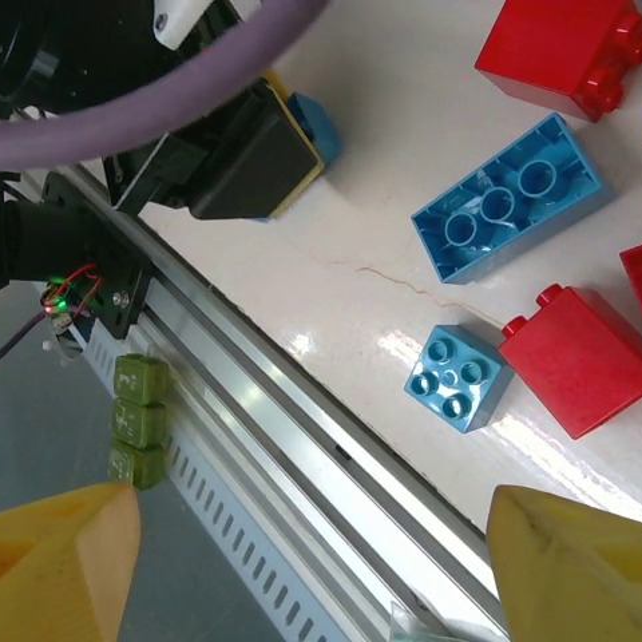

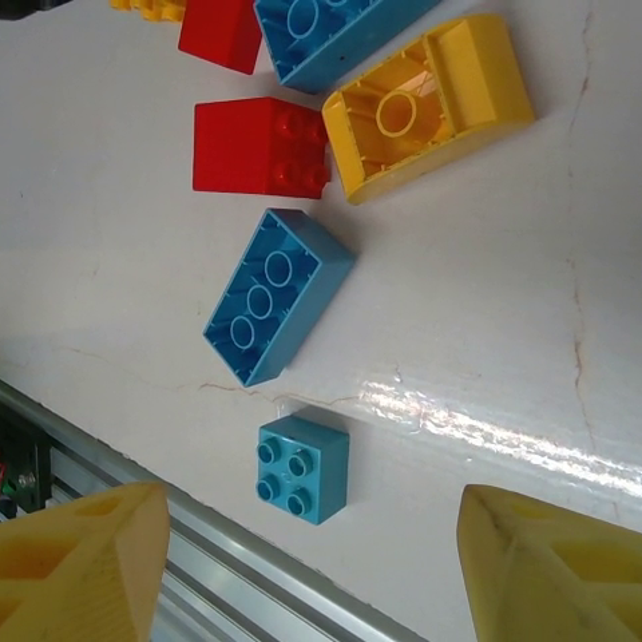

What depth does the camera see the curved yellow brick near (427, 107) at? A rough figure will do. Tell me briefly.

0.15 m, roughly.

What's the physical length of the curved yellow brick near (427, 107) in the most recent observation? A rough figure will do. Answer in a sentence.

I'd guess 0.06 m.

